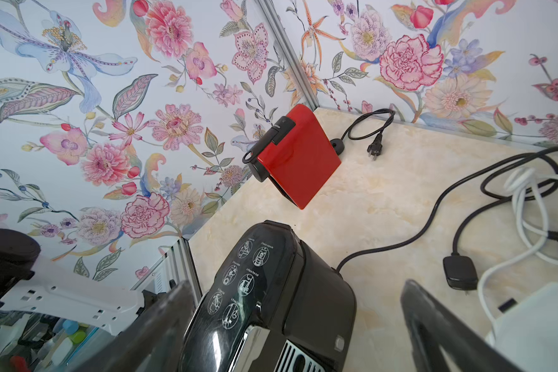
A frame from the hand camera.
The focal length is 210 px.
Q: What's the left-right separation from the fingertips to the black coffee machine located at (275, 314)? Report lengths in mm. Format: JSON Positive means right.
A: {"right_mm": -24}
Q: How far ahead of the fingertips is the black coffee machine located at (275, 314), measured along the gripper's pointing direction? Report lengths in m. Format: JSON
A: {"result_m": 0.080}
